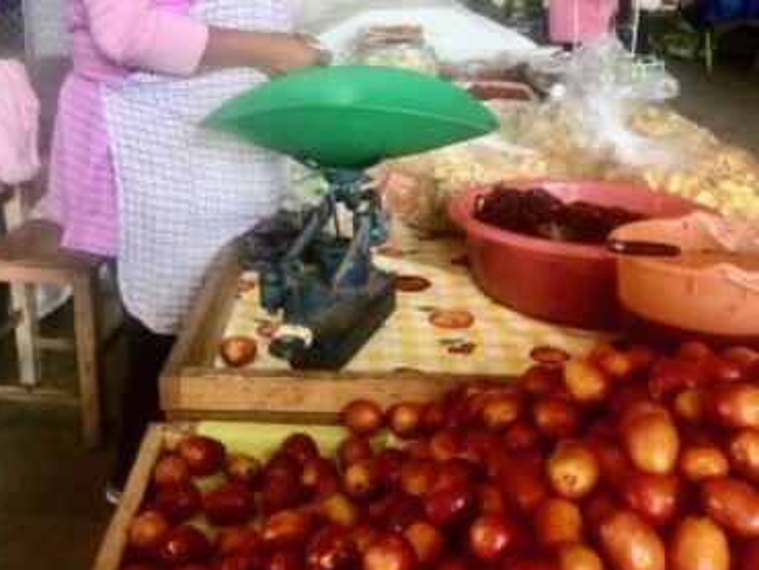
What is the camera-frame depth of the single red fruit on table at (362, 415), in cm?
133.6
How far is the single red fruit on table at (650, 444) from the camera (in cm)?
103.1
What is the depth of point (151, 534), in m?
1.14
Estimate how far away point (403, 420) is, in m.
1.32
